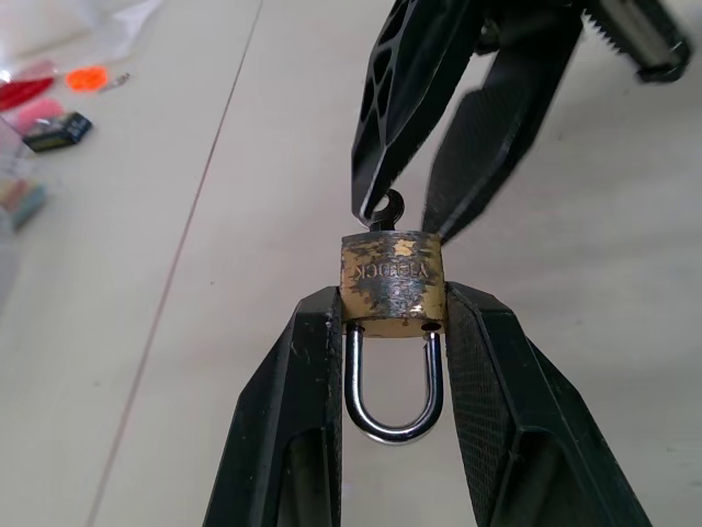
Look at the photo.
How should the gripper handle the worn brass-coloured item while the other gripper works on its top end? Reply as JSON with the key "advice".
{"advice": "Grip the body firmly by its two sides and hold it still, keeping the jaws clear of the shackle and the keyhole end."}
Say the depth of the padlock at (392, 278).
94 mm.
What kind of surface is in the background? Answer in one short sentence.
It is a pale, whitish flat surface with a thin reddish line running across it.
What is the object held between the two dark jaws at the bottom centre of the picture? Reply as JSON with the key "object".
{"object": "padlock"}
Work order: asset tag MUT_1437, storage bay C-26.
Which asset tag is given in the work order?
MUT_1437
